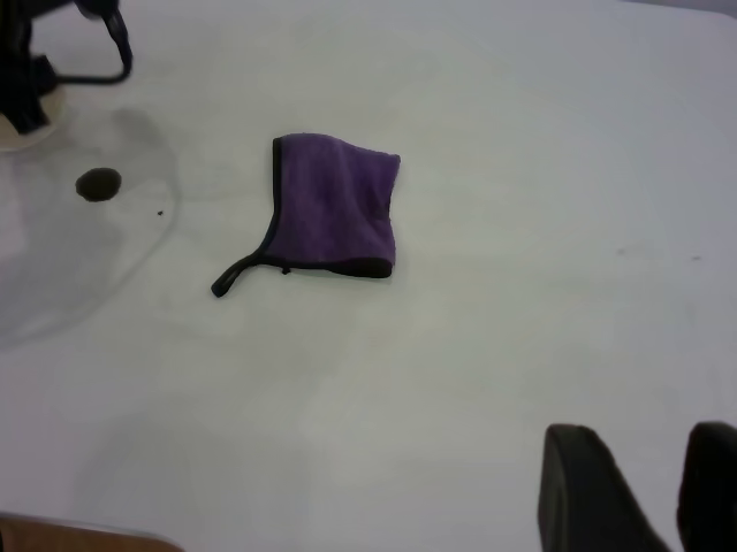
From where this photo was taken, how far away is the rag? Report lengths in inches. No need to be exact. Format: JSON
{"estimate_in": 22}
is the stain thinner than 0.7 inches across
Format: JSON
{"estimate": false}
